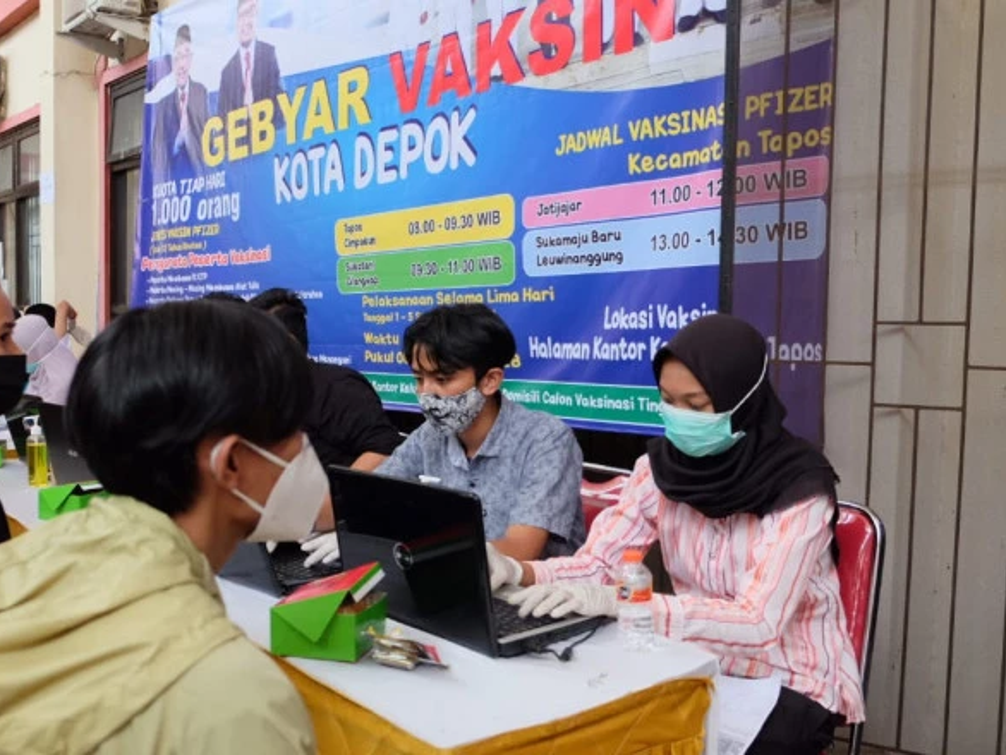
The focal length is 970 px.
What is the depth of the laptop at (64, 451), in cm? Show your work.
Edge pixels: (55, 405), (75, 483)
True span: about 21.7 cm
Span in the image = sqrt((75 - 55)^2 + (483 - 405)^2) = 81 px
Depth = focal length * true span / span in the image = 970 * 21.7 / 81 = 259.9 cm
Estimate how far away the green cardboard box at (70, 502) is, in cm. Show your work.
Edge pixels: (37, 507), (101, 487)
True span: about 15.2 cm
Span in the image = sqrt((101 - 37)^2 + (507 - 487)^2) = 67 px
Depth = focal length * true span / span in the image = 970 * 15.2 / 67 = 220.1 cm
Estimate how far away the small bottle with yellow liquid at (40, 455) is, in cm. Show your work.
Edge pixels: (36, 422), (41, 488)
True span: about 18.6 cm
Span in the image = sqrt((41 - 36)^2 + (488 - 422)^2) = 66 px
Depth = focal length * true span / span in the image = 970 * 18.6 / 66 = 273.4 cm
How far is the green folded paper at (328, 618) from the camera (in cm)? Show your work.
Edge pixels: (270, 612), (386, 612)
True span: about 15.6 cm
Span in the image = 386 - 270 = 116 px
Depth = focal length * true span / span in the image = 970 * 15.6 / 116 = 130.4 cm
